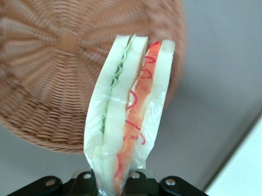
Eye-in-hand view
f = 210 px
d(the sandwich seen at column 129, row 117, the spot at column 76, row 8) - 19.8 cm
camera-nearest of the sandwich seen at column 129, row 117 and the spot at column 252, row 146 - the sandwich seen at column 129, row 117
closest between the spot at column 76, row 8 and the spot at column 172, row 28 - the spot at column 172, row 28
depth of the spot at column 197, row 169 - 32.6 cm
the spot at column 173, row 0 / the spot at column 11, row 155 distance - 36.5 cm
